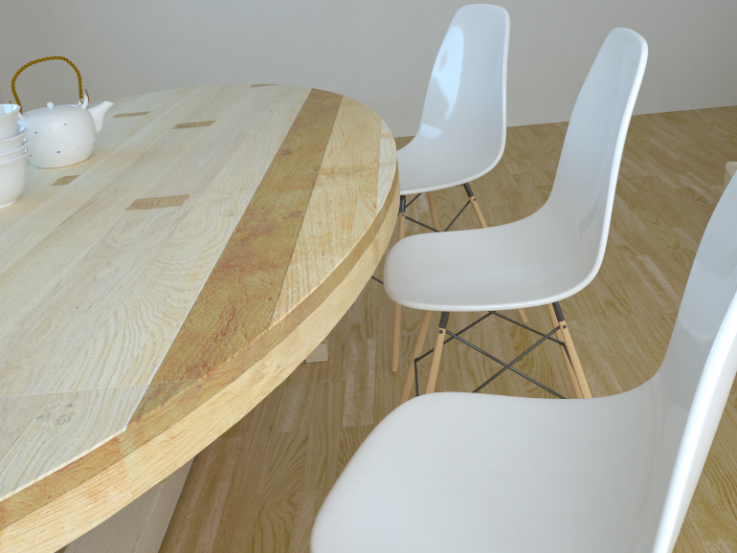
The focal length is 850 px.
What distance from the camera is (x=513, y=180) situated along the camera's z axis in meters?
3.82

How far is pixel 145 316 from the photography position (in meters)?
0.94

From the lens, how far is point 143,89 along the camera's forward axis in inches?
190

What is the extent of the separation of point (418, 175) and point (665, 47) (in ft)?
9.51

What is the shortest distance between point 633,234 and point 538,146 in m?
1.42

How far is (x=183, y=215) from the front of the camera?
50.7 inches

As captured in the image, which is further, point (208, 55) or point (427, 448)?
point (208, 55)

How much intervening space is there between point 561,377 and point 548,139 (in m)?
2.56

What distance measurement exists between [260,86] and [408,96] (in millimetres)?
2474

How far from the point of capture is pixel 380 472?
42.5 inches

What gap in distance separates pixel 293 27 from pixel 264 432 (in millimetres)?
3127

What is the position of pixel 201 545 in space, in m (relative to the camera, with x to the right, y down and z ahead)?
(-0.32, 0.52, 1.73)

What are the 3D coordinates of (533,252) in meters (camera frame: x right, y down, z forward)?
(0.34, -0.05, 1.73)

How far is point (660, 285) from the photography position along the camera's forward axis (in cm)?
260

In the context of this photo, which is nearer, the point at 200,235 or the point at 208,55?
the point at 200,235

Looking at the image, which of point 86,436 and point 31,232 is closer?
point 86,436

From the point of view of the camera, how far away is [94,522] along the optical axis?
2.37 ft

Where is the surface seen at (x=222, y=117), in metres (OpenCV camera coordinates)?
(-0.35, -0.38, 2.03)

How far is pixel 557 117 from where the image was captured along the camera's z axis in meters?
4.81

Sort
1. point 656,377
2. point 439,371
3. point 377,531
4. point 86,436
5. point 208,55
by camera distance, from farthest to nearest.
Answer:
point 208,55
point 439,371
point 656,377
point 377,531
point 86,436

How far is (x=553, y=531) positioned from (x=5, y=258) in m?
0.80

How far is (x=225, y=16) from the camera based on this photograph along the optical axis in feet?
15.3

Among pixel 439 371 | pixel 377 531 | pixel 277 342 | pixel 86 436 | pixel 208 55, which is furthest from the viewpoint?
pixel 208 55
